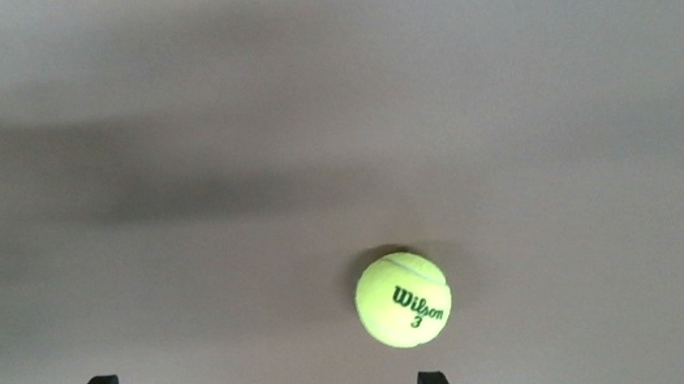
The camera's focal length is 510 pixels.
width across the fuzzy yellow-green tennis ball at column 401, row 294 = 6.7 cm
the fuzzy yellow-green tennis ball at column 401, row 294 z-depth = 35.3 cm
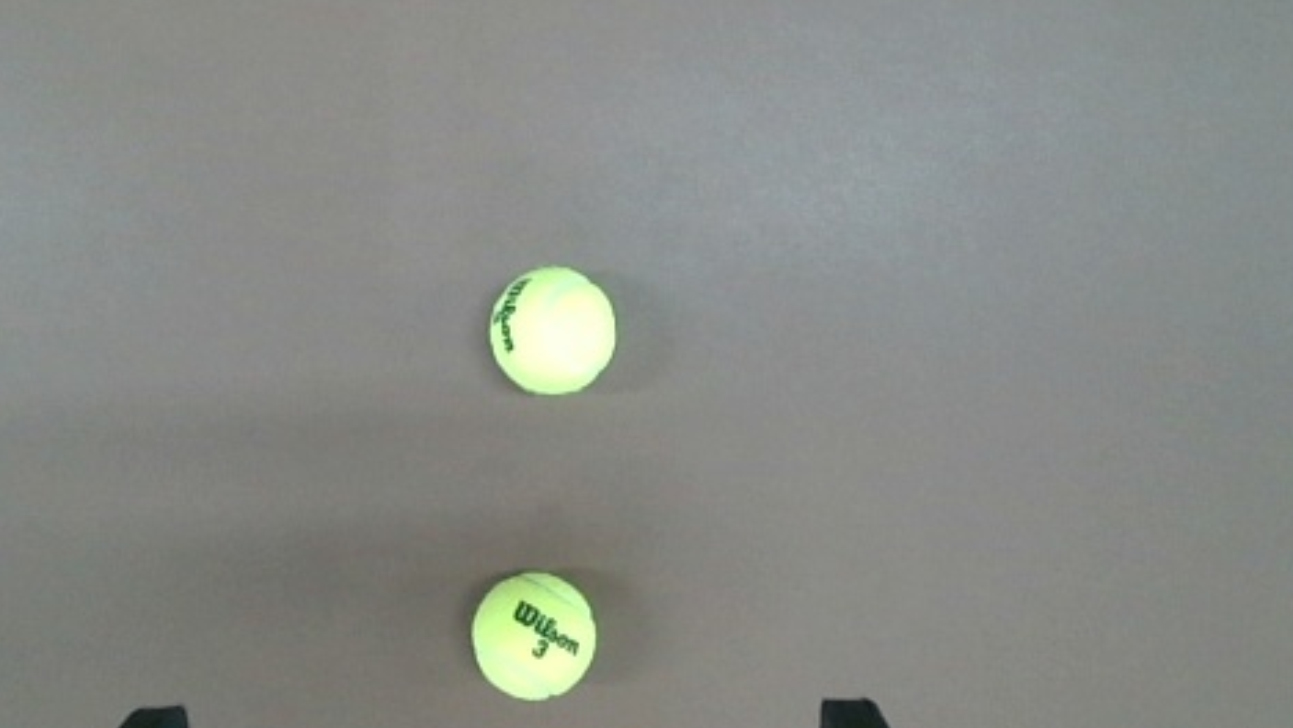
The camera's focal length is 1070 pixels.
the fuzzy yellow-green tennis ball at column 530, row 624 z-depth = 57.3 cm
